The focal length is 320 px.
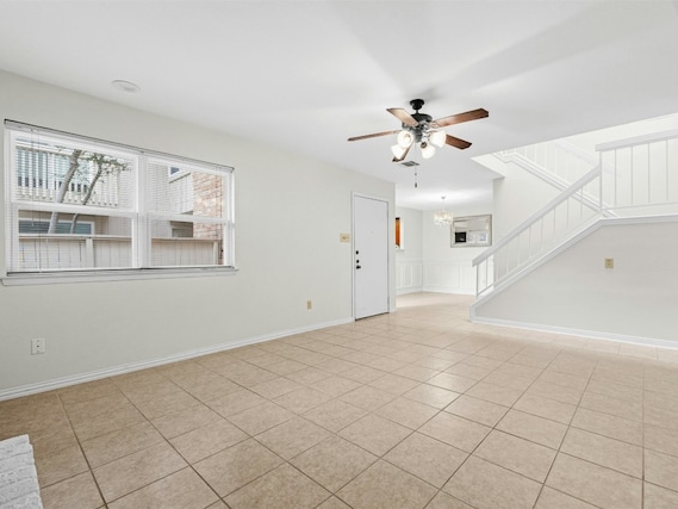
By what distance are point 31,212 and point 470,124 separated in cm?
414

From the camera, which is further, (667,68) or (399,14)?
(667,68)

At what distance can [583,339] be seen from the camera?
13.3 ft

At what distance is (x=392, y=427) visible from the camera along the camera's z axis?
6.79 feet

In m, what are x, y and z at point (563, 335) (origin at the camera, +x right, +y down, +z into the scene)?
(3.04, 1.10, 4.24)

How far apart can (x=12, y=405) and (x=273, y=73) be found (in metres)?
3.20

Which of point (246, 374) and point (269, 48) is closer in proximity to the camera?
point (269, 48)

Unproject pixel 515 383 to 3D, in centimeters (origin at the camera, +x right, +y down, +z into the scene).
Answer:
(152, 111, 272)

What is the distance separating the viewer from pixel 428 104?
3.05m

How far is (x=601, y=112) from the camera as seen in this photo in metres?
3.14

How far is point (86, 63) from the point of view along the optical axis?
8.30ft

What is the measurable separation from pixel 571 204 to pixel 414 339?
3476 mm

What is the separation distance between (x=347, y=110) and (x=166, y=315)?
9.09ft

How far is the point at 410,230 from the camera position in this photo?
936cm

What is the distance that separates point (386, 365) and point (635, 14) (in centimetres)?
317

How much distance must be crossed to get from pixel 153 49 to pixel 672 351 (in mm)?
5748

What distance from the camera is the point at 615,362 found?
314 centimetres

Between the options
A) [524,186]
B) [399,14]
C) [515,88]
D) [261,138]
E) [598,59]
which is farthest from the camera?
[524,186]

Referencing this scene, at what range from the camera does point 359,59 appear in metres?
2.36

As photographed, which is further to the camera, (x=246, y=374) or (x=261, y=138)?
(x=261, y=138)

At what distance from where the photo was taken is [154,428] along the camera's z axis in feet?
7.13

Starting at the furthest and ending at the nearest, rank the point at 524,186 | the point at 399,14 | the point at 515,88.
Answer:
the point at 524,186
the point at 515,88
the point at 399,14

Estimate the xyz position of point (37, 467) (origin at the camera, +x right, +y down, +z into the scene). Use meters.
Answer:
(-1.59, 1.13, 1.80)
